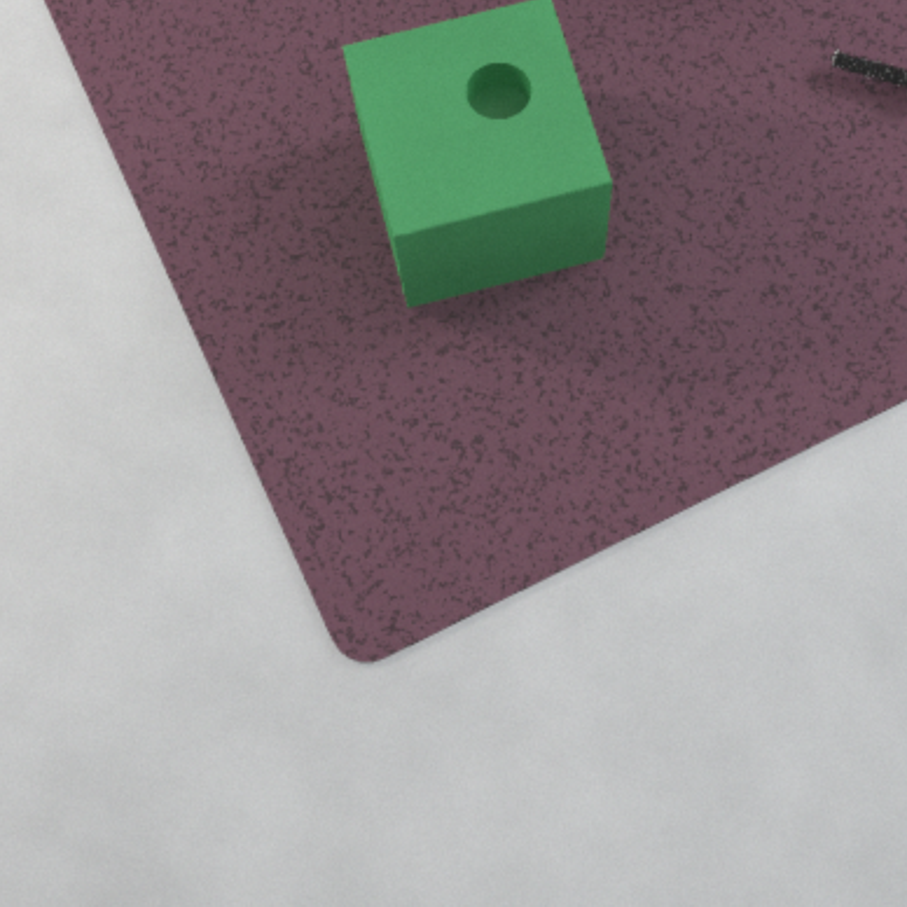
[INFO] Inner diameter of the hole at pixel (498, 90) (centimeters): 2.2
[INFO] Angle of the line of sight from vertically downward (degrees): 17
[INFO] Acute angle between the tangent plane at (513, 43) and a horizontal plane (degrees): 0
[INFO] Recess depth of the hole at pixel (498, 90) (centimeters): 1.4
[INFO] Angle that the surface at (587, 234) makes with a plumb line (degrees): 0
